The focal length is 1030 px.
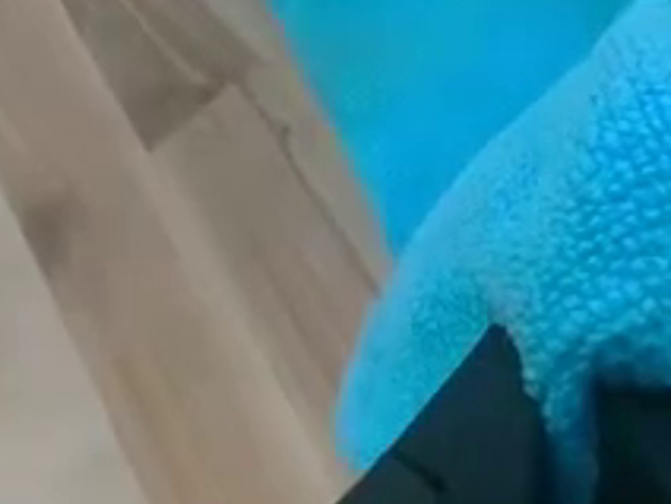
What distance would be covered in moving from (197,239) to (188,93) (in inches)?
1.70

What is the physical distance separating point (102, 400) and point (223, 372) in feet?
0.116

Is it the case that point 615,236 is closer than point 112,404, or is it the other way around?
point 615,236

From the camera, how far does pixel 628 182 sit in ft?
0.299

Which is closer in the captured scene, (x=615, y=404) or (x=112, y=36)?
(x=615, y=404)

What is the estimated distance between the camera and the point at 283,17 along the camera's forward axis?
0.893 ft

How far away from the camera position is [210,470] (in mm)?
253

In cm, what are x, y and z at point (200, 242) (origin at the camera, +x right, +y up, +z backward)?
(-3.4, 0.3, -27.2)

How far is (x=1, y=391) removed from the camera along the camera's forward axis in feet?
0.944

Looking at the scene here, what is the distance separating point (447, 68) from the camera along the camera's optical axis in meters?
0.238

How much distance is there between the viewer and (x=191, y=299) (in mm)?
268

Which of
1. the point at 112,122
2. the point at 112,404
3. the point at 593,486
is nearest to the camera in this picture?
the point at 593,486

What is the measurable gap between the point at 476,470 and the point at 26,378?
23.2cm

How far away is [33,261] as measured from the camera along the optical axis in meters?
0.296

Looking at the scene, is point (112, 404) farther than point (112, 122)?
No

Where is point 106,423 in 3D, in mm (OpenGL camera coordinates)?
(-57, -43, -270)

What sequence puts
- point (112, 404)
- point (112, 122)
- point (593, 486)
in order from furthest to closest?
point (112, 122) > point (112, 404) > point (593, 486)

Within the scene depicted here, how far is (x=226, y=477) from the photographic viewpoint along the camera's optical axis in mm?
251

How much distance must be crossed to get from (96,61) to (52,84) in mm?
16

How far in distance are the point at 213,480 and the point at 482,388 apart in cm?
17.5

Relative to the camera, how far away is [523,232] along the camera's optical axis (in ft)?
0.321

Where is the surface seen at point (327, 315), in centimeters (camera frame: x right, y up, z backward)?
(-0.1, -1.5, -25.0)
